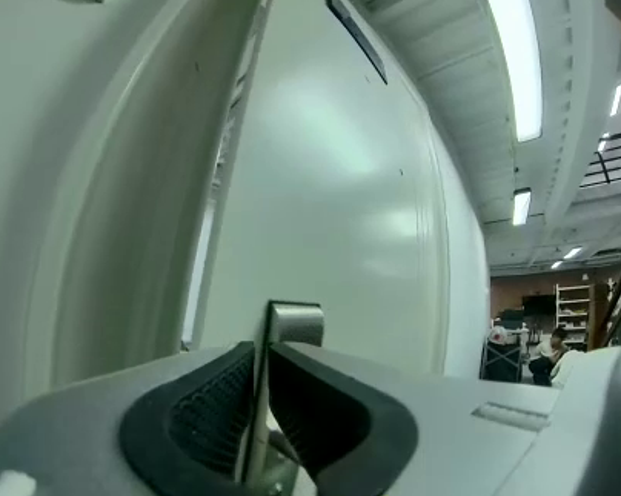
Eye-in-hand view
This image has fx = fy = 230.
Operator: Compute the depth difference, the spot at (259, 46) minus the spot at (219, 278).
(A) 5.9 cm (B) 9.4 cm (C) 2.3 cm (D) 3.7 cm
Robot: (D) 3.7 cm
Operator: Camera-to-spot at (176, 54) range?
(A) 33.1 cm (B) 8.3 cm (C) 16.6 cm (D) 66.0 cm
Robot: (C) 16.6 cm
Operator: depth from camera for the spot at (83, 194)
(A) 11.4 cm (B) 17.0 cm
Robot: (A) 11.4 cm
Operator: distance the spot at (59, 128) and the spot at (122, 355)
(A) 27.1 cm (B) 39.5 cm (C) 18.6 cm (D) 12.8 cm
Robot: (C) 18.6 cm
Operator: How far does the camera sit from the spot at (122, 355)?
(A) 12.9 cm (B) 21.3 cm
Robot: (A) 12.9 cm
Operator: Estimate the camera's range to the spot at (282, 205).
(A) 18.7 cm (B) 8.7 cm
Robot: (A) 18.7 cm
